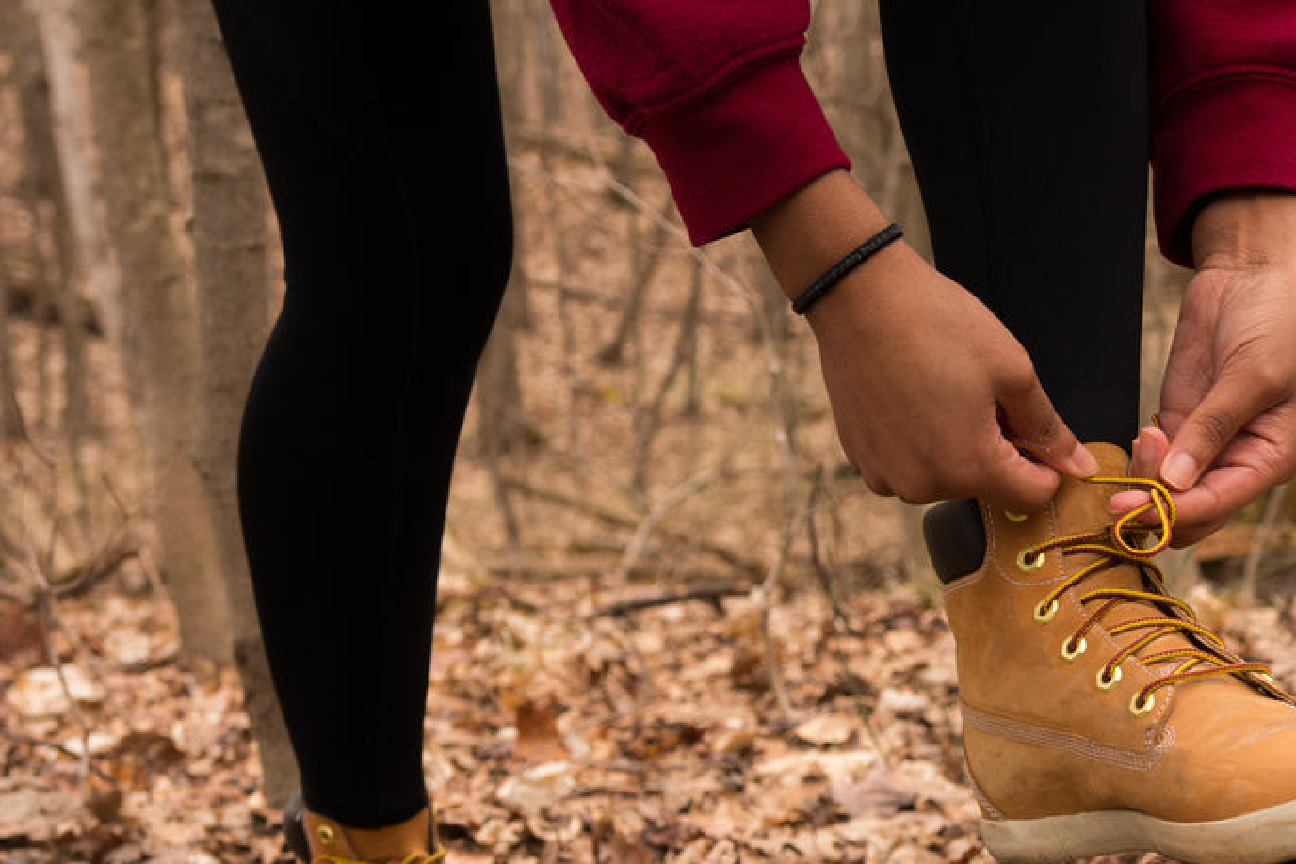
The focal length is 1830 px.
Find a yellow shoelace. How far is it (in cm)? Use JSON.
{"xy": [1151, 629], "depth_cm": 110.4}
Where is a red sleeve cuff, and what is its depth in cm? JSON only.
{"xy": [741, 147], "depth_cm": 95.1}
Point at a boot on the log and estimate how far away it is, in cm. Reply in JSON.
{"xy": [1134, 701], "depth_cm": 107.5}
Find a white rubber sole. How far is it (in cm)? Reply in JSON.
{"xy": [1227, 834], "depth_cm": 99.8}
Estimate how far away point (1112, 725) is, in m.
1.080
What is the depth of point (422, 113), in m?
1.123
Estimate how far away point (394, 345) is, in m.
1.161
